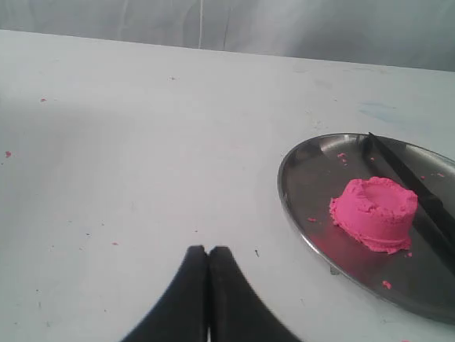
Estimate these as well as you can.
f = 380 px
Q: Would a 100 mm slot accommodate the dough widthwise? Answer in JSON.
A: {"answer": true}
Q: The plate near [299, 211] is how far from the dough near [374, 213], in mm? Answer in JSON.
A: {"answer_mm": 66}
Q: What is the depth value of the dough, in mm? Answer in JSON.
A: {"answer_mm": 332}
